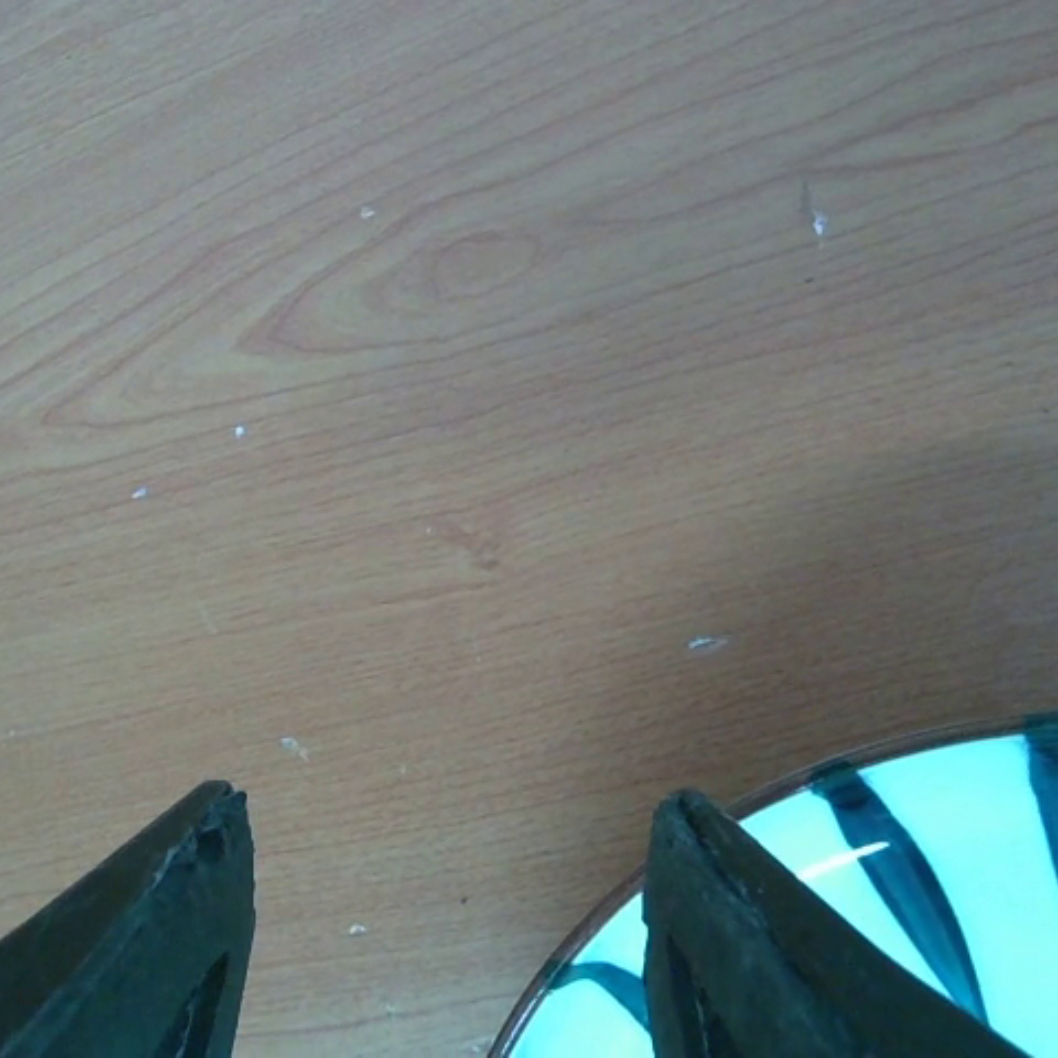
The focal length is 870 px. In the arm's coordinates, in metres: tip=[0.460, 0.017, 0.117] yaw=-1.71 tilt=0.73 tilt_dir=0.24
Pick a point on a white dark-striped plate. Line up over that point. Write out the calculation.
White dark-striped plate: pixel (1015, 880)
Spot straight below the gripper: (604, 753)
Gap right in the image ≈ 0.068 m
Gap up in the image ≈ -0.014 m
Image right, in the arm's axes = (cos(yaw), sin(yaw)) = (cos(-1.71), sin(-1.71)) = (-0.139, -0.990)
Image up, in the arm's axes = (-sin(yaw), cos(yaw)) = (0.990, -0.139)
Move = gap right * image right + gap up * image up = 0.068 * (-0.139, -0.990) + (-0.014) * (0.990, -0.139) = (-0.023, -0.065) m
Target = tip + move = (0.460, 0.017) + (-0.023, -0.065) = (0.437, -0.048) m
Distance to move = sqrt((-0.023)^2 + (-0.065)^2) = 0.069 m
Lined up before moving (within 0.02 m)? 0.069 >= 0.02, so no
